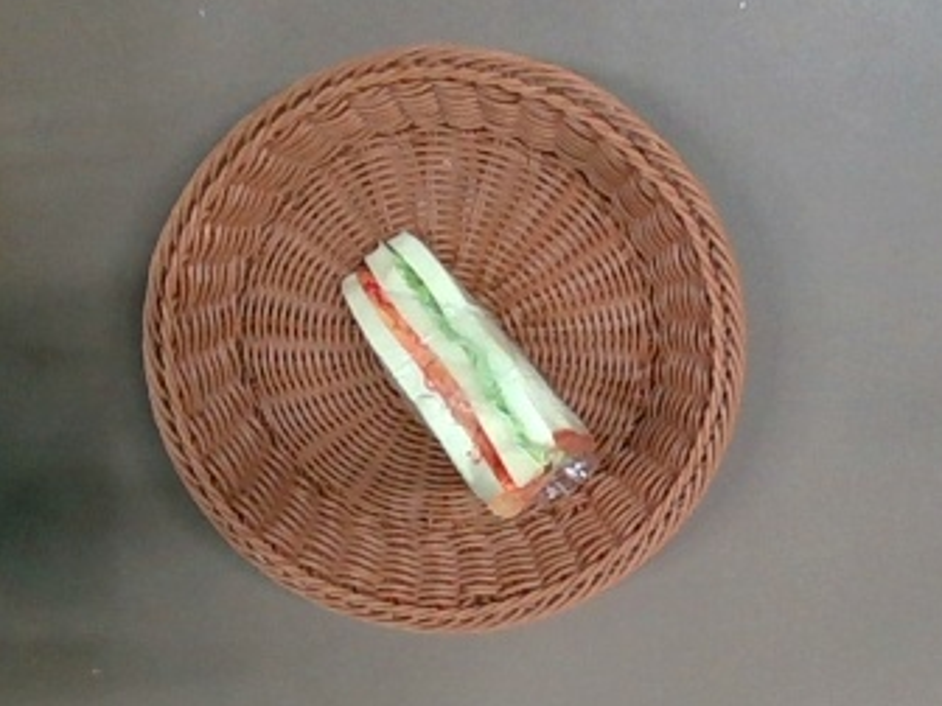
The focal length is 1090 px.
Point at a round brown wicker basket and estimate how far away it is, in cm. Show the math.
Pixel: (570, 217)
Edges: (147, 338), (744, 338)
Span in pixels = 744 − 147 = 597 px
Actual span ≈ 29.0 cm
Distance from the camera = focal length × actual span / span in pixels = 1090 × 29.0 / 597 = 52.9 cm
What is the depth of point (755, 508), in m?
0.61
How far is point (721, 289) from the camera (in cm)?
51.7
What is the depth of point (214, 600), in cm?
63.1
